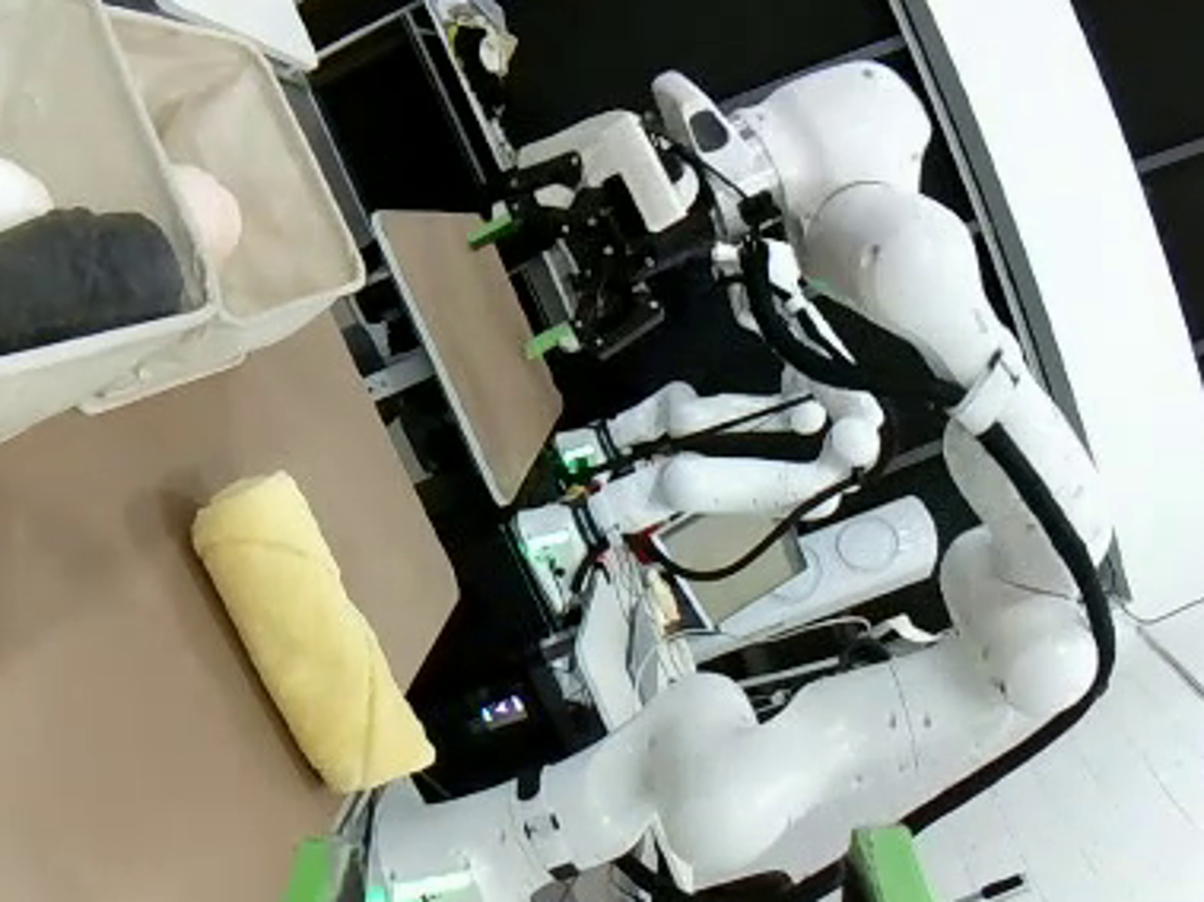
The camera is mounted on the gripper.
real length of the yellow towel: 8.4 in
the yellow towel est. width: 2.9 in
